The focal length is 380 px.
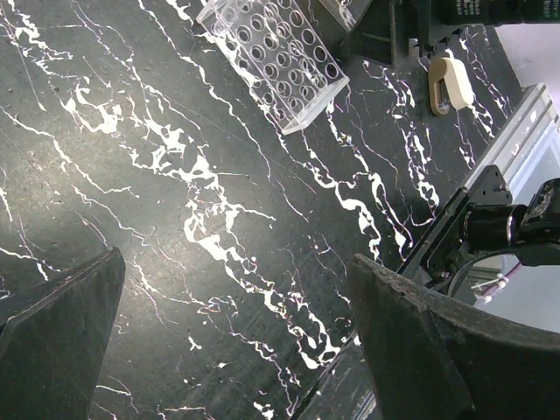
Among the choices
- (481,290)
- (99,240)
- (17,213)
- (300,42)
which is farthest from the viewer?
(481,290)

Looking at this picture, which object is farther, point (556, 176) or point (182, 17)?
point (556, 176)

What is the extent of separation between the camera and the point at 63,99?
26.5 cm

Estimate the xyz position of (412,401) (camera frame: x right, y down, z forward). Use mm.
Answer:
(33, 48, 98)

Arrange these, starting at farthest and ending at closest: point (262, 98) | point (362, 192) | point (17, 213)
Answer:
1. point (362, 192)
2. point (262, 98)
3. point (17, 213)

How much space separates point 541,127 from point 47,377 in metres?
0.744

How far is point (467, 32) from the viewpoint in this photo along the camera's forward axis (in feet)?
1.785

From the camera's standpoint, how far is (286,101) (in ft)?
1.220

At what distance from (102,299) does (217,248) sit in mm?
208

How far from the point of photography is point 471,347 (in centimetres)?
7.4

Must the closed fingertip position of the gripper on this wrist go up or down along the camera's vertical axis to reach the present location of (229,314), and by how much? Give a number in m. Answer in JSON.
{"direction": "down", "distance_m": 0.075}

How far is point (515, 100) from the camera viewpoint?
607 mm

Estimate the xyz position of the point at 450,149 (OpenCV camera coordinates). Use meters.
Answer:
(0.219, -0.079, 0.516)

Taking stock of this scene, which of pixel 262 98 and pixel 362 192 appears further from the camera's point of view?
pixel 362 192

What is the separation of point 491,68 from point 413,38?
29.2 centimetres

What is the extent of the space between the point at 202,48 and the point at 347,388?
0.371 m

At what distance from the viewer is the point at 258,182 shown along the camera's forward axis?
0.356m

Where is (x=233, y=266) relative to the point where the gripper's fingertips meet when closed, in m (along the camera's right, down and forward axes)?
(-0.024, 0.032, 0.191)

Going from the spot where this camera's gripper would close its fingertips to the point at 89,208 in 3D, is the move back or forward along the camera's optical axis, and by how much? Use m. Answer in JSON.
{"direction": "forward", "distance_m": 0.125}

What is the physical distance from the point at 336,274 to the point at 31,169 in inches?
11.69

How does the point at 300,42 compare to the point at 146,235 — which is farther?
the point at 300,42

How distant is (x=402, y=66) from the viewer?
46.9cm

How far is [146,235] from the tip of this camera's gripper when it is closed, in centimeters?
17.3

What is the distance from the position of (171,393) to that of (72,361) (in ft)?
0.771

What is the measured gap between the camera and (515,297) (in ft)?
1.943

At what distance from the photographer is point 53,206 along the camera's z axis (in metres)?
0.260

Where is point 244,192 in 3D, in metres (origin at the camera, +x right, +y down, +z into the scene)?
(-0.033, -0.016, 0.347)
